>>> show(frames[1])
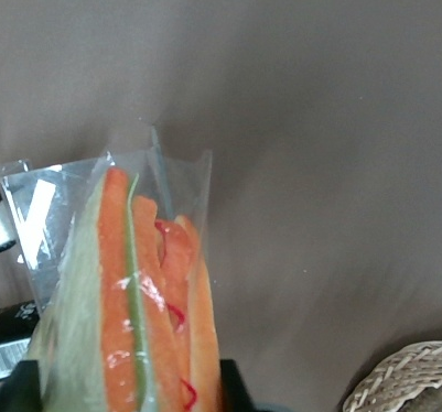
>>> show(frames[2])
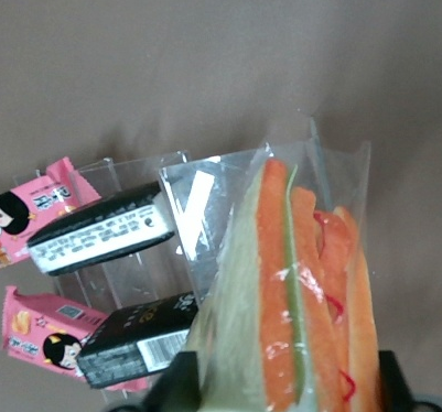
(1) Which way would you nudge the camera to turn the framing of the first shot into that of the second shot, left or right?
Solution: left
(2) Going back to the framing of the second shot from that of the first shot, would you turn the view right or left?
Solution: left
